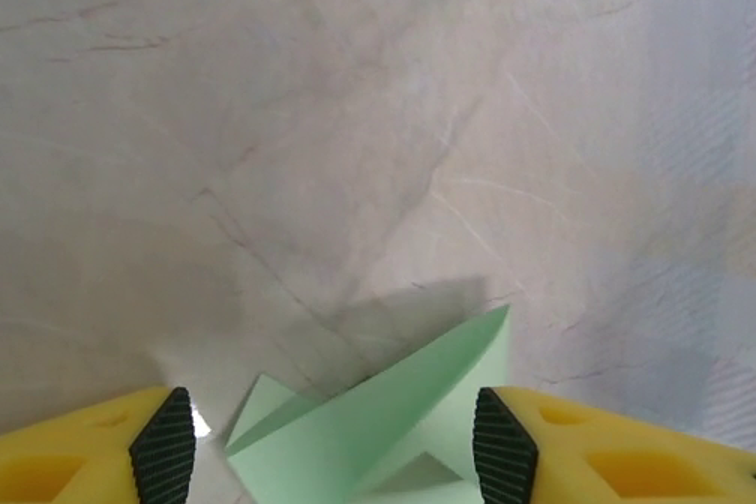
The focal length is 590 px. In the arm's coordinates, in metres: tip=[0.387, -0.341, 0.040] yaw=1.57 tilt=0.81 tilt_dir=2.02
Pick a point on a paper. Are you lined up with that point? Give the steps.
Paper: pixel (366, 432)
Where the gripper would land if lowered vertically: (259, 378)
Error right in the image ≈ 0.022 m
Error up in the image ≈ -0.017 m
Image right, in the arm's axes = (cos(yaw), sin(yaw)) = (cos(1.57), sin(1.57)) = (0.001, 1.000)
Image up, in the arm's axes = (-sin(yaw), cos(yaw)) = (-1.000, 0.001)
Move = error right · image right + error up · image up = 0.022 · (0.001, 1.000) + (-0.017) · (-1.000, 0.001) = (0.017, 0.022) m
Target = tip + move = (0.387, -0.341) + (0.017, 0.022) = (0.404, -0.319) m
Distance to move = √(0.017² + 0.022²) = 0.028 m
Lined up (within 0.02 m)? 0.028 ≥ 0.02, so no
